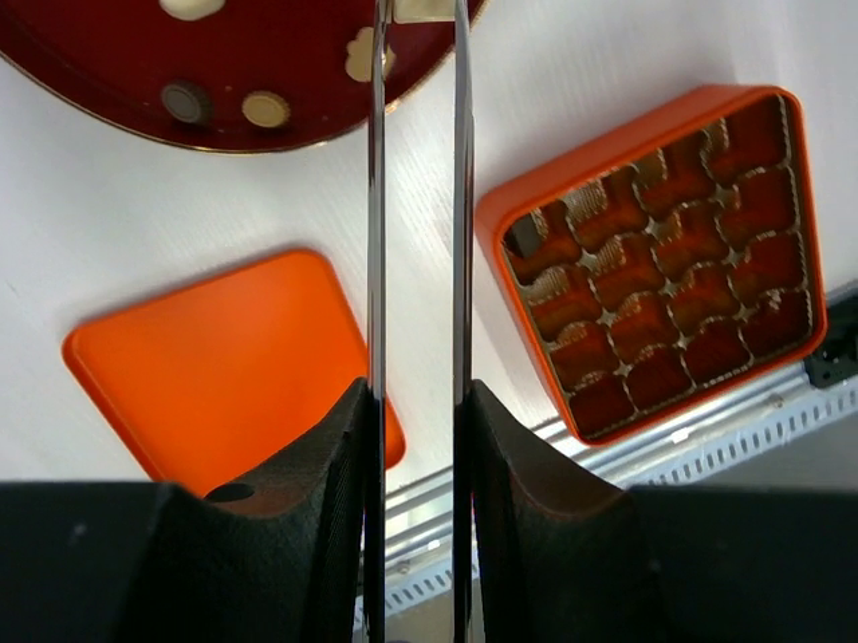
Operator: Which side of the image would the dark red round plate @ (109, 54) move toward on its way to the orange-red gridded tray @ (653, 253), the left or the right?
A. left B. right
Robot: B.
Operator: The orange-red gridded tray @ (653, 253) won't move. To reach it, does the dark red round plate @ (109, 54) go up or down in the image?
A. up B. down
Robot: B.
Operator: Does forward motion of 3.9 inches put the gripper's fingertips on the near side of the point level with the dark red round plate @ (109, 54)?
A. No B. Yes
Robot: B.
